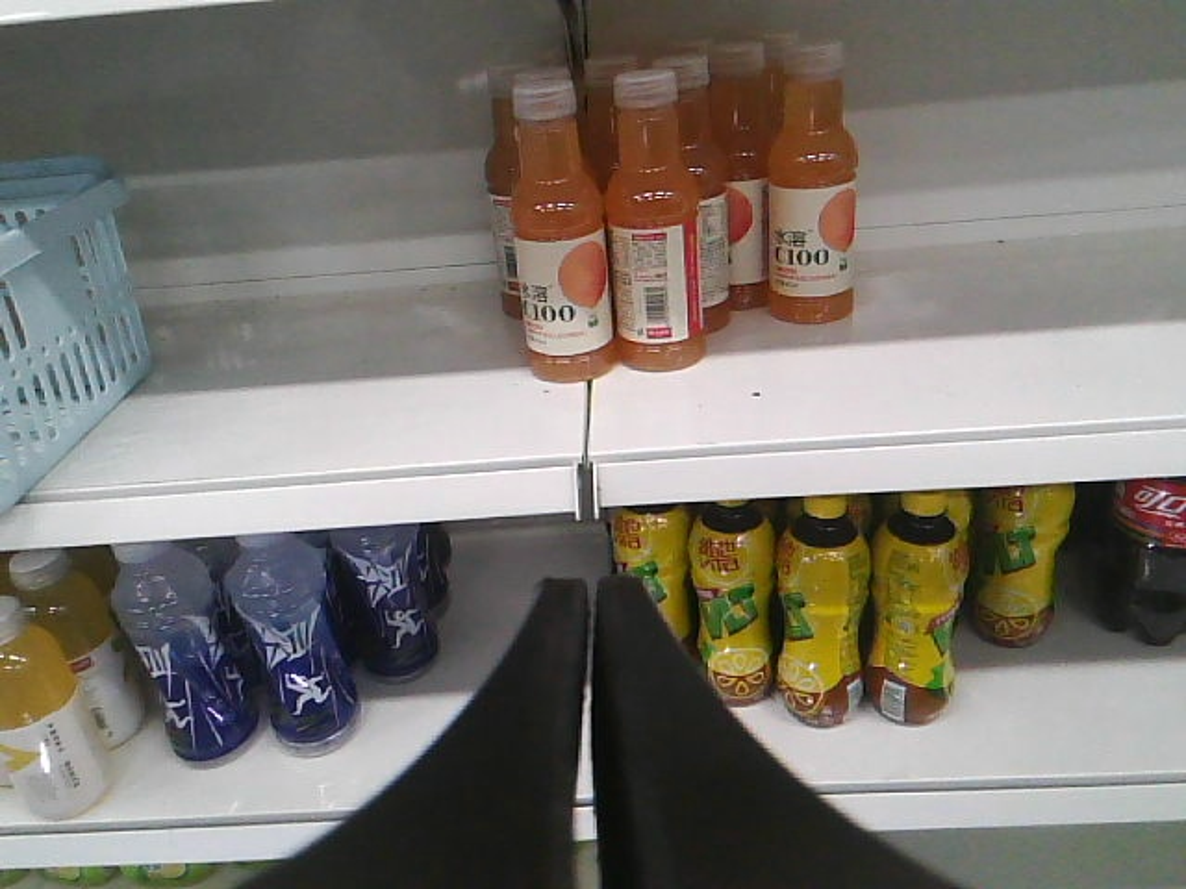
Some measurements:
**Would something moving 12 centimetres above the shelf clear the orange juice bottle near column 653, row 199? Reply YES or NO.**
NO.

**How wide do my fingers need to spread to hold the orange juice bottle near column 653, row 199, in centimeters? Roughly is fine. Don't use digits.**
Six centimetres.

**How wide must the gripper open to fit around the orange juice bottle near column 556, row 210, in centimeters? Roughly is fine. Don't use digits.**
Six centimetres.

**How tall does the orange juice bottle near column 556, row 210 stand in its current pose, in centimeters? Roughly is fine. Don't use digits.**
Nineteen centimetres.

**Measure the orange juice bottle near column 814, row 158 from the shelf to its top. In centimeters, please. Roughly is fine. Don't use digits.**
Nineteen centimetres.

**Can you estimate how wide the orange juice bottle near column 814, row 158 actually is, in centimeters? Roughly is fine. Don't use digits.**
Six centimetres.

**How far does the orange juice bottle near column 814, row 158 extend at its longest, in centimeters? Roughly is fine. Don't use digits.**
Twenty centimetres.

